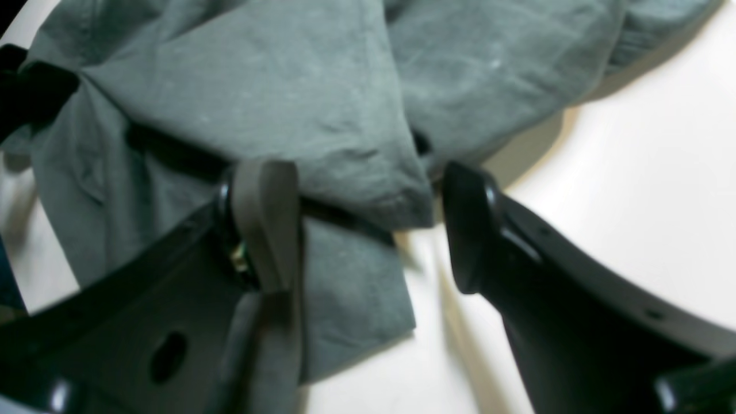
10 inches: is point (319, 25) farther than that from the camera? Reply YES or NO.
NO.

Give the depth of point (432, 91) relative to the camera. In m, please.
Point (432, 91) sits about 0.114 metres away.

